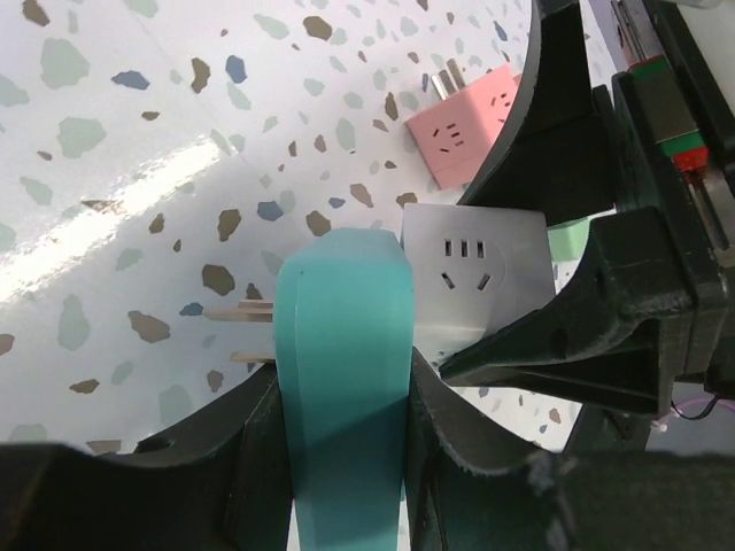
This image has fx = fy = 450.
What depth does the camera see pixel (222, 363) at, in millimetres?

about 231 mm

Please determine how far apart pixel (304, 76) and pixel (155, 309) are. In millimetres, please.

about 167 mm

Could you check if pixel (221, 344) is closer to the camera than 600 mm?

yes

Relative to the camera, is pixel (155, 309) nearer than pixel (456, 24)?

yes

Estimate the distance from the camera to pixel (132, 117). In millimetres, please.

about 215 mm

Which one is closer to the lens, pixel (654, 25) or pixel (304, 76), in this image?

pixel (654, 25)

